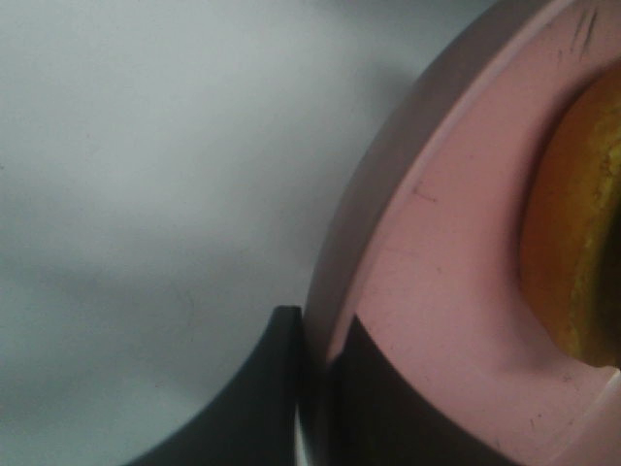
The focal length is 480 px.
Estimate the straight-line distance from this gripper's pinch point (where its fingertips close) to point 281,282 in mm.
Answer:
124

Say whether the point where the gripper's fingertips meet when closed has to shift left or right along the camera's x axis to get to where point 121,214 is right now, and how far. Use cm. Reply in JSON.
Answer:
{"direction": "left", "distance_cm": 7.3}

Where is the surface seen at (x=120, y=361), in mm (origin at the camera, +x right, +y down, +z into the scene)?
(-80, 62, 206)

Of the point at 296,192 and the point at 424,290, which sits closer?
the point at 424,290

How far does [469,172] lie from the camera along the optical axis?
123mm

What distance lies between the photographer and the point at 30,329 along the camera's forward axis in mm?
181

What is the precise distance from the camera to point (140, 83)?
182 millimetres

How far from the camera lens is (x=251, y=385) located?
0.264 feet

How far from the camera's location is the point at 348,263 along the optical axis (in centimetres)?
9.0

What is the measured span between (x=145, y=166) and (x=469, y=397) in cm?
14.2

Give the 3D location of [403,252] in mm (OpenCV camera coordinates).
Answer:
(23, 10, 120)

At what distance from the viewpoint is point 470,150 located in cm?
12.0

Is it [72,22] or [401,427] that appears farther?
[72,22]

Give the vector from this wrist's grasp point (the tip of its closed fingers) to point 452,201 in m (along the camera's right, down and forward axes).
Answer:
(0.036, -0.035, 0.004)

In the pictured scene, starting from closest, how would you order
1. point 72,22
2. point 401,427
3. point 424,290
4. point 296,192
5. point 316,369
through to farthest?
1. point 401,427
2. point 316,369
3. point 424,290
4. point 72,22
5. point 296,192

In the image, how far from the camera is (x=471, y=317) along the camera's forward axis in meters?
0.142

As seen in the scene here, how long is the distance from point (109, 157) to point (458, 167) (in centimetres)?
12.8

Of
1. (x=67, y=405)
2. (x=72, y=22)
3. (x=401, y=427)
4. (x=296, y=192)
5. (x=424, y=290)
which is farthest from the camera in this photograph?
(x=296, y=192)

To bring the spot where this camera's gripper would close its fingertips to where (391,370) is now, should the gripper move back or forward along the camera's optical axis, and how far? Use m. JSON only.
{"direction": "back", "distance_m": 0.034}

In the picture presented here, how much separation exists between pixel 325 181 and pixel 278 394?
0.173 meters

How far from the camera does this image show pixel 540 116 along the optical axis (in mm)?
129

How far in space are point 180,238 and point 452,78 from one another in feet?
0.483

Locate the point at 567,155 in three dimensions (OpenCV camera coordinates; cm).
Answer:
(6.7, -1.5, 12.8)

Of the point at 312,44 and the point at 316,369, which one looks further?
the point at 312,44

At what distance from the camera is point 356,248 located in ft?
0.292

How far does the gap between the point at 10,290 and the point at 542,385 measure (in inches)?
7.27

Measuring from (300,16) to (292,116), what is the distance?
0.142 feet
